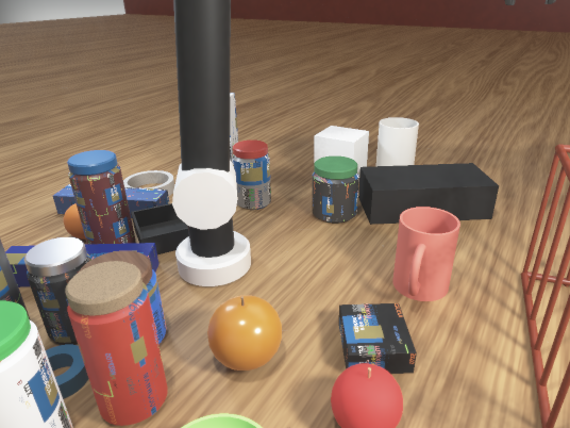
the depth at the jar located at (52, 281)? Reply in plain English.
Somewhere near 466 millimetres.
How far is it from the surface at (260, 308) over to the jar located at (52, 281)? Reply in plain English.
approx 215 millimetres
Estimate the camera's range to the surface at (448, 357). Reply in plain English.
Somewhere near 472 millimetres.
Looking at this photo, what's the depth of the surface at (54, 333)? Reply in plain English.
About 498 millimetres from the camera.
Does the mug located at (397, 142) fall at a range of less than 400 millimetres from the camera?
Nope
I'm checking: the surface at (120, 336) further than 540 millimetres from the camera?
Nope
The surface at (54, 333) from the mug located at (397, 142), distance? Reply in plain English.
Straight line: 633 millimetres.
